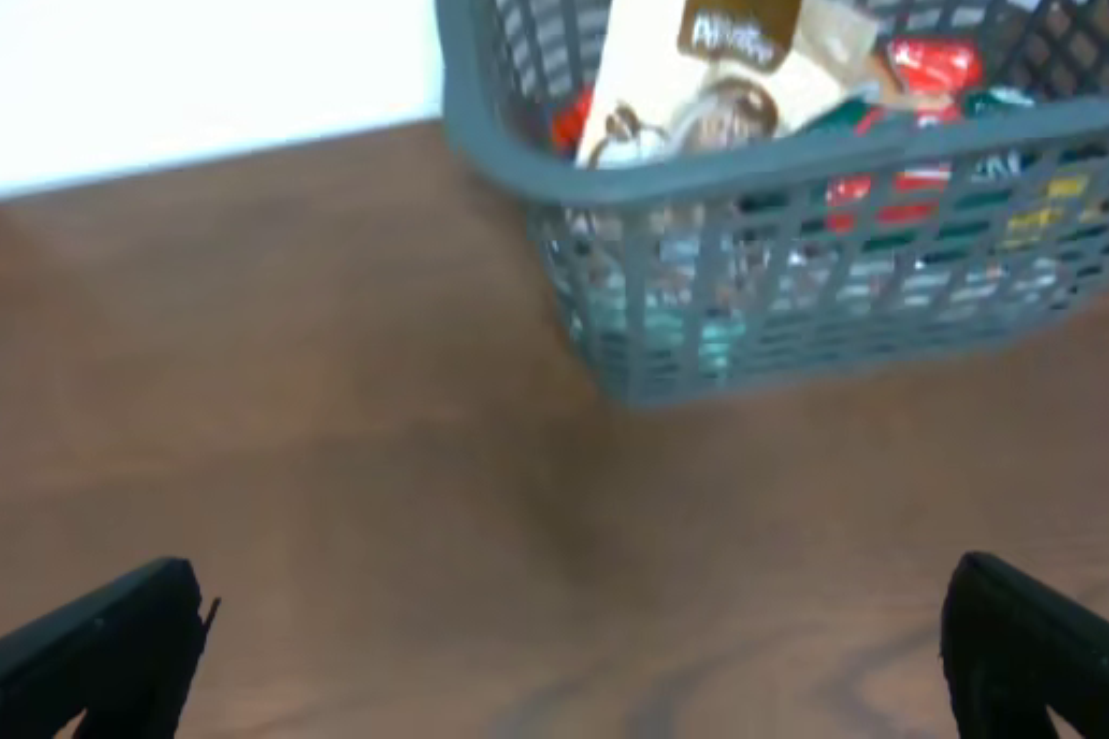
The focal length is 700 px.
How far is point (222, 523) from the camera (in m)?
0.502
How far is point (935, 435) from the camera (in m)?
0.476
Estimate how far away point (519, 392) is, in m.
0.530
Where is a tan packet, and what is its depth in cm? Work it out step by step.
Pixel: (733, 50)
Endpoints: (600, 66), (862, 66)
Apparent span = 862 - 600 = 262 px
True span ~ 14.6 cm
Depth = focal length * true span / apparent span = 700 * 14.6 / 262 = 39.0 cm
